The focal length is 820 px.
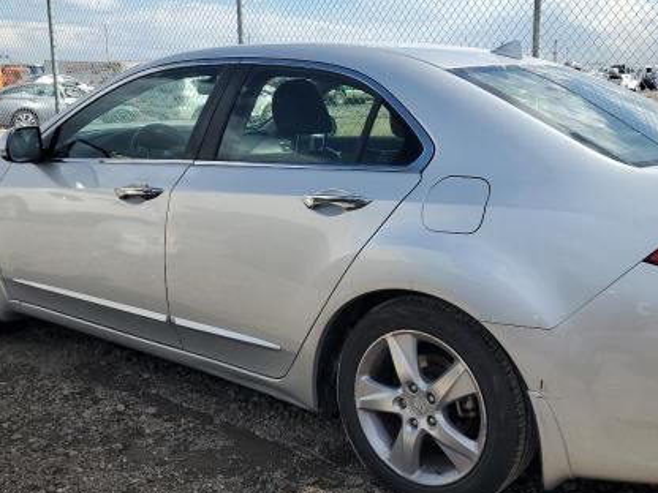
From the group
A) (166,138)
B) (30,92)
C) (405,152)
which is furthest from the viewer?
(30,92)

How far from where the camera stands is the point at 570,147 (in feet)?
8.08

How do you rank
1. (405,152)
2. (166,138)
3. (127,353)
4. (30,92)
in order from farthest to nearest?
(30,92) → (127,353) → (166,138) → (405,152)

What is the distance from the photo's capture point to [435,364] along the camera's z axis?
107 inches

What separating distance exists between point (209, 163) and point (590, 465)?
185 centimetres

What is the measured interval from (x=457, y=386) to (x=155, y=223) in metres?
1.49

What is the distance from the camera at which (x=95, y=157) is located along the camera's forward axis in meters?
3.86

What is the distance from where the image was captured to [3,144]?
423 cm

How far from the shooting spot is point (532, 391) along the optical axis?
242 centimetres

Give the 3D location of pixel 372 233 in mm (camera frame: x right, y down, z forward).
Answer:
(145, -45, 2730)

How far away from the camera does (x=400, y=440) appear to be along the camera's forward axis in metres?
2.80

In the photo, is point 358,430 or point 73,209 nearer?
point 358,430

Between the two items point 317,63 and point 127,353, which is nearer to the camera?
point 317,63

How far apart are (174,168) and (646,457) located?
2.13m

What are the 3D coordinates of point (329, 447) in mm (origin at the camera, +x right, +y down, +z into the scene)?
(5, 802, 3280)

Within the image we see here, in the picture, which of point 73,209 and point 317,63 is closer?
point 317,63

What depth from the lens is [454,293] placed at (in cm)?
249

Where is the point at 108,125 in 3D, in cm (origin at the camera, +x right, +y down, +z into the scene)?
(-103, -57, 394)

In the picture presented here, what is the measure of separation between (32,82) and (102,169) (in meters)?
15.2

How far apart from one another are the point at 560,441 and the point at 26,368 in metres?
2.82

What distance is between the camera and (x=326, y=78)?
314cm

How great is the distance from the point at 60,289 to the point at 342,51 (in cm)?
182

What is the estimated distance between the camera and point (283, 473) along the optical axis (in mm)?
3091
